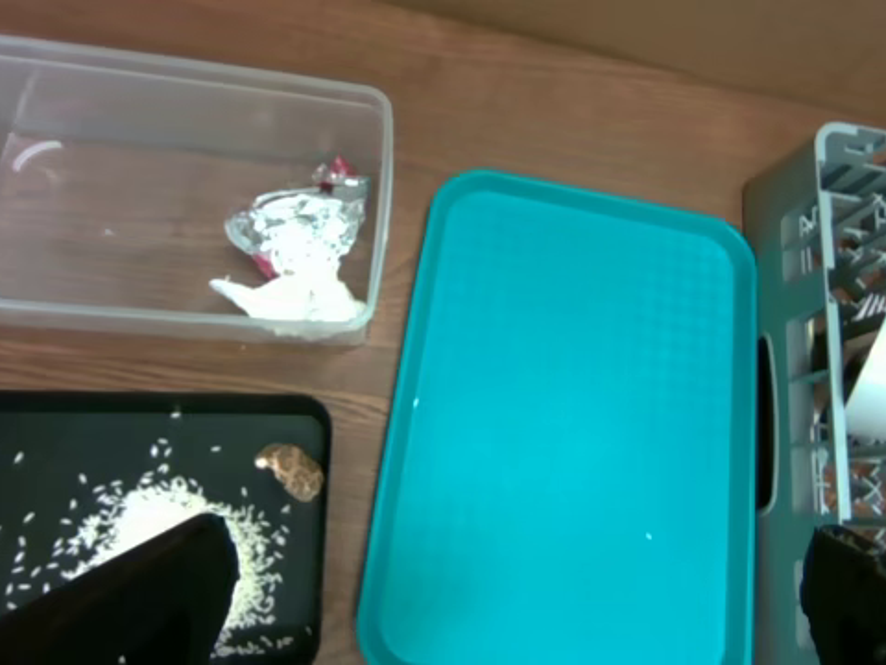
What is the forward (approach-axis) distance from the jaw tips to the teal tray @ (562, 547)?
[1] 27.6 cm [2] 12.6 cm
1

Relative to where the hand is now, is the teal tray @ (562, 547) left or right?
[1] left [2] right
2

